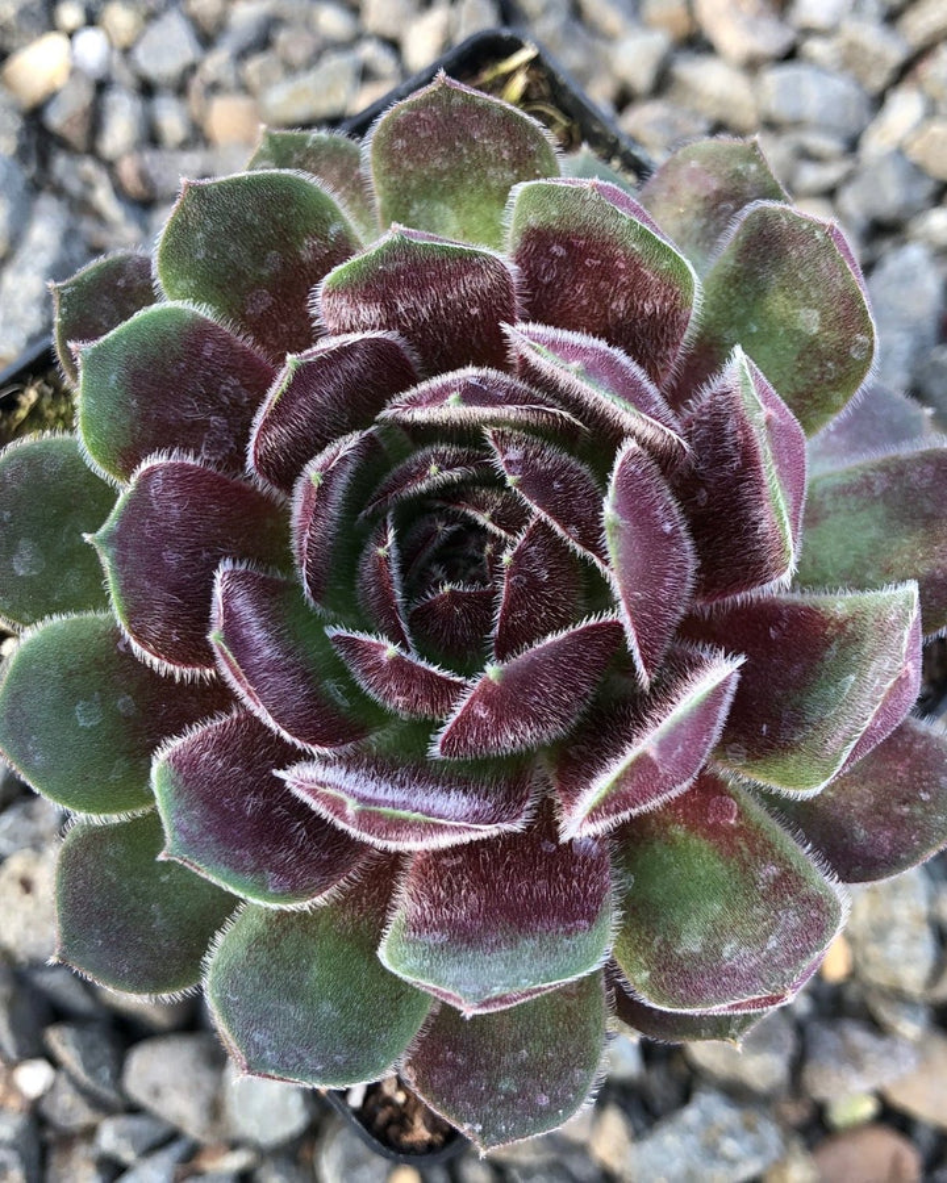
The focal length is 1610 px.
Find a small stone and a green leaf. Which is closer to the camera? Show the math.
Small stone: pixel (179, 1082), depth ≈ 24.6 cm
Green leaf: pixel (133, 908), depth ≈ 19.3 cm
Compare the depths: 19.3 < 24.6
Closer: green leaf
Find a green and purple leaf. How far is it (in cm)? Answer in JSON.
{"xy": [742, 483], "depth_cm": 17.9}
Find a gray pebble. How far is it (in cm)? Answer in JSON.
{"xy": [812, 99], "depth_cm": 29.8}
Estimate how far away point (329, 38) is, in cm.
30.0
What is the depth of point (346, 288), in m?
0.184
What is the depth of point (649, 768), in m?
0.166
